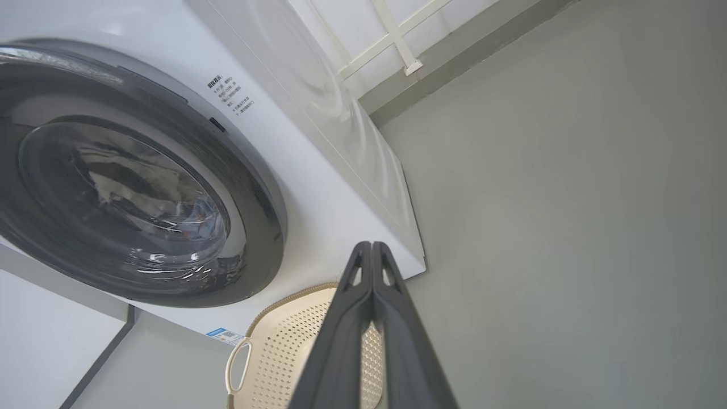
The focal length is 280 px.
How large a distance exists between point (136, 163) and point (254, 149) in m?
0.187

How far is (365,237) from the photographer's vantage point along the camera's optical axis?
1.524ft

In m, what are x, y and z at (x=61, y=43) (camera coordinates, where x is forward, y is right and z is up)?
(0.263, -0.310, 0.163)

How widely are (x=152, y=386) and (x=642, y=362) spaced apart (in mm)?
1323

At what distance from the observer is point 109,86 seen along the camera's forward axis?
10.38 inches

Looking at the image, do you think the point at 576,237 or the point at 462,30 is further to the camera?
the point at 462,30

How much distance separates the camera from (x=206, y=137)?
0.998ft

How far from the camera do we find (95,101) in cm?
28.7

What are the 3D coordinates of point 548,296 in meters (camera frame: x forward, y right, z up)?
(0.400, 0.272, -0.138)

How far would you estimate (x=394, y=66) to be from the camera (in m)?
1.080

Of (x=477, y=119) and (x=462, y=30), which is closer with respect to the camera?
(x=477, y=119)

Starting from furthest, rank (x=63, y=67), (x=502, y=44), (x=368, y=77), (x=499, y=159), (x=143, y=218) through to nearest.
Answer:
(x=368, y=77) → (x=502, y=44) → (x=499, y=159) → (x=143, y=218) → (x=63, y=67)

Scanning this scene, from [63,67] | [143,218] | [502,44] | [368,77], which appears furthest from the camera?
[368,77]

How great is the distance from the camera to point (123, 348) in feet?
4.481

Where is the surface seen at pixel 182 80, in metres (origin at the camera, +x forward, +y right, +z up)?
(0.307, -0.205, 0.137)

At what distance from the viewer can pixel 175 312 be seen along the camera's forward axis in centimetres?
61.4

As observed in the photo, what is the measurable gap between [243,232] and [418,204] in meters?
0.433

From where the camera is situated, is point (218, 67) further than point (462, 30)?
No

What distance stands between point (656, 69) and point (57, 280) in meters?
2.328

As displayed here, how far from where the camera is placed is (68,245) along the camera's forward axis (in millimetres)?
461

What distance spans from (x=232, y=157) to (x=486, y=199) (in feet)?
1.621

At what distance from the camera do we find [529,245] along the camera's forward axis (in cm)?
46.8

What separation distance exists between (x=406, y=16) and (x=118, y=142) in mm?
962
